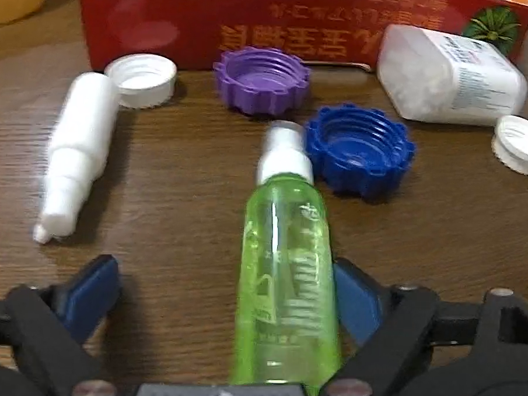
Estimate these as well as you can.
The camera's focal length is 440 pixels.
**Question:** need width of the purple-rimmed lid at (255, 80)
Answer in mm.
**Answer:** 52 mm

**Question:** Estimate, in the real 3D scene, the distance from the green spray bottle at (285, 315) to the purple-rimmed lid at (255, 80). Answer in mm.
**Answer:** 162 mm

